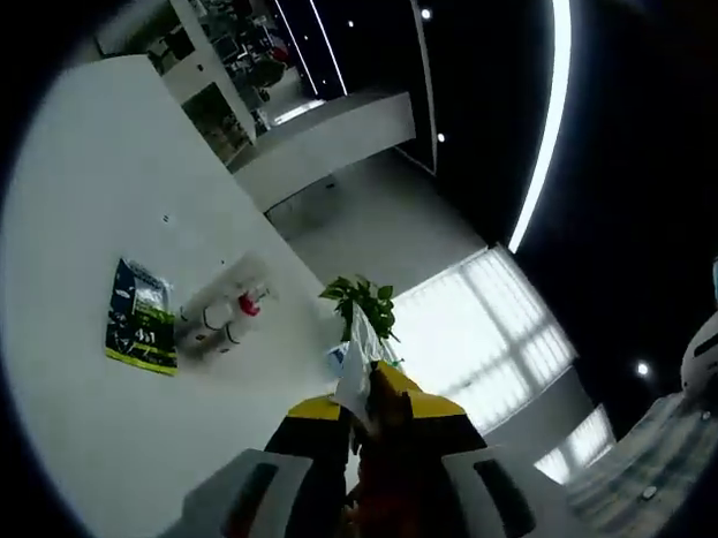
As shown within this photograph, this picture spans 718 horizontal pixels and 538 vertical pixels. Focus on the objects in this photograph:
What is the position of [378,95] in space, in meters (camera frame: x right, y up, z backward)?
(0.197, 2.063, -2.335)

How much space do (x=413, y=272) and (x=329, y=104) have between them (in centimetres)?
229.3

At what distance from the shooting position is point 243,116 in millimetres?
1901

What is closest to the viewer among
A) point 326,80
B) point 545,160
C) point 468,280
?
point 545,160

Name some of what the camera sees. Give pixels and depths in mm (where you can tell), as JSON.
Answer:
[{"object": "flat green-and-black printed sachet", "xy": [140, 317]}, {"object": "red cap", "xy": [249, 304], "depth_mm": 323}, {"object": "thin clear plastic packet", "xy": [353, 377]}, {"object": "white round tabletop", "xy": [74, 221]}, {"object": "small green potted plant", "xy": [360, 302]}]

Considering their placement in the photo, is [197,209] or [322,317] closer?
[197,209]

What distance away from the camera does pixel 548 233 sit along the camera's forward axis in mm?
2007

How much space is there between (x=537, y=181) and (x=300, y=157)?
234.2cm

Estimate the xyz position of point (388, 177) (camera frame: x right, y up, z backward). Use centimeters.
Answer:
(42.8, 134.8, -340.5)

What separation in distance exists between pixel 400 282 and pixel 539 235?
1.708 metres

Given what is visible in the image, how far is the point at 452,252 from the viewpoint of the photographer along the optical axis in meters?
2.637

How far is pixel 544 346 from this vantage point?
6.202 feet

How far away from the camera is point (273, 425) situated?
1.229ft

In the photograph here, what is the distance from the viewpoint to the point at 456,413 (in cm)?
7.3

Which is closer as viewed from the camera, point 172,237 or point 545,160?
point 172,237

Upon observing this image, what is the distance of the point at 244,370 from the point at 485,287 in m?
2.544

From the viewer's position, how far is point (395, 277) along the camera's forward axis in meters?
2.658

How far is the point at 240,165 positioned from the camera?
228.3 centimetres
